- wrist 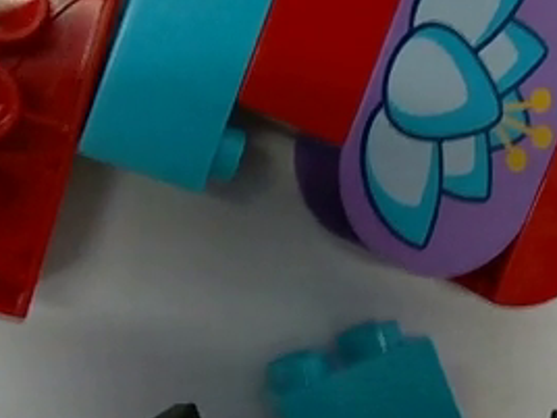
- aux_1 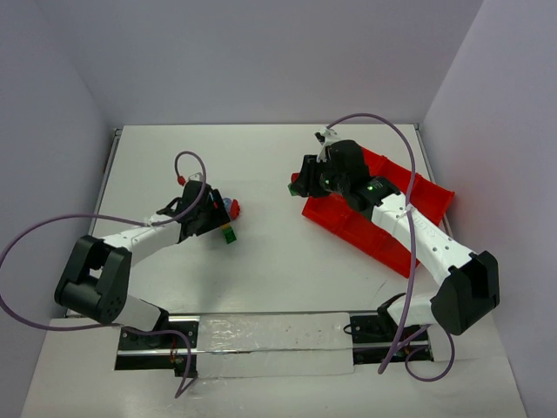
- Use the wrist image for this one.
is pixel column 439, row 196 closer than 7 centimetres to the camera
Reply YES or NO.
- NO
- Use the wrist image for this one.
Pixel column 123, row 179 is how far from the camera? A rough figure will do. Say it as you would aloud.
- sixteen centimetres
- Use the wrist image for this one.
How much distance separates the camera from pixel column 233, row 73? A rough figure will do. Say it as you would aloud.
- thirteen centimetres
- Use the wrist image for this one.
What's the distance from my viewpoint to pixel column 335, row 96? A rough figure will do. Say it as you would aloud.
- fourteen centimetres
